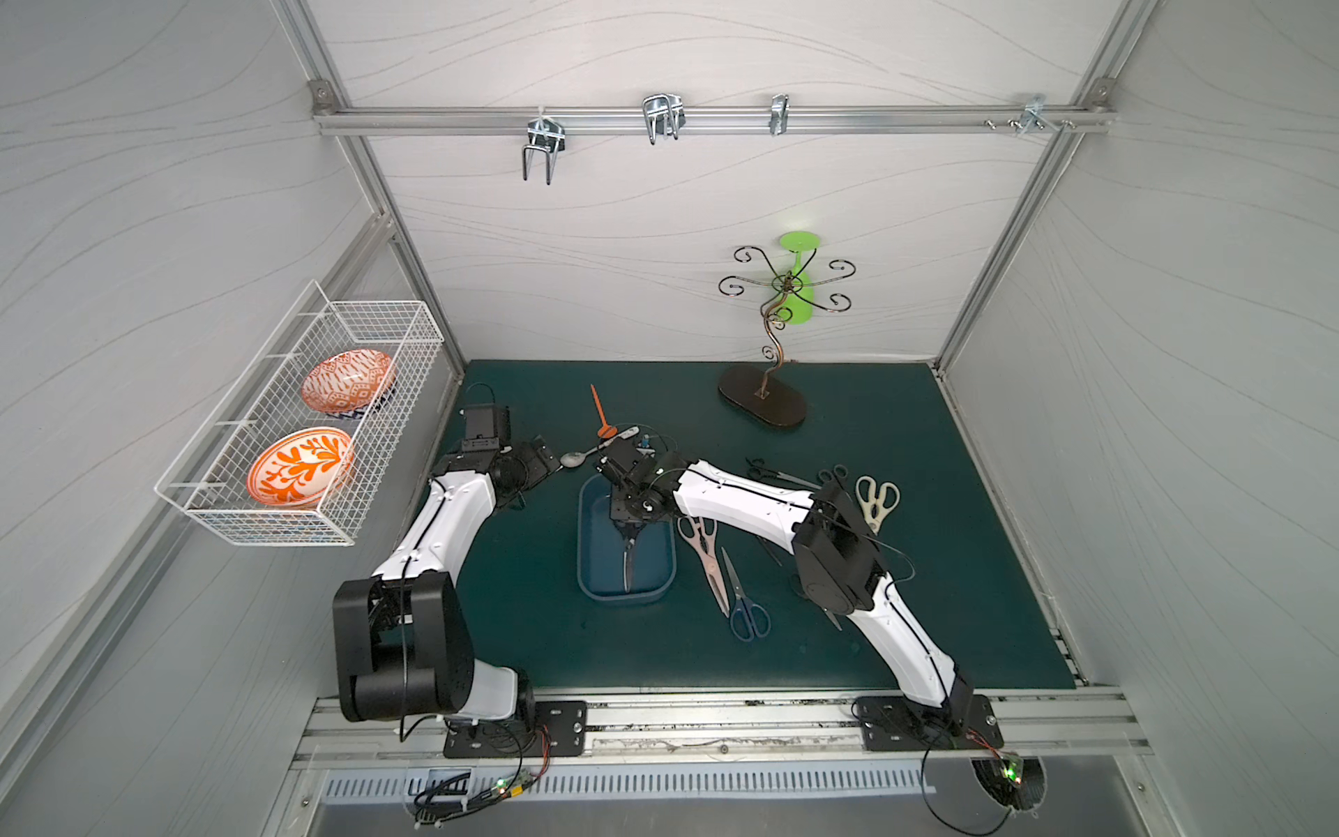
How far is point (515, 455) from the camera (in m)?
0.81
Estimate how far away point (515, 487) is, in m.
0.76
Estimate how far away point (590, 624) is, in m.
0.85
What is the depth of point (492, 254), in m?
1.03
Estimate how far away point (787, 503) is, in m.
0.59
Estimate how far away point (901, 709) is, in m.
0.77
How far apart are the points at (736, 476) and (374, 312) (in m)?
0.60
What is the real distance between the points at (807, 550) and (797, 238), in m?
0.67
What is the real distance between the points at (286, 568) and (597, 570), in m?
0.45
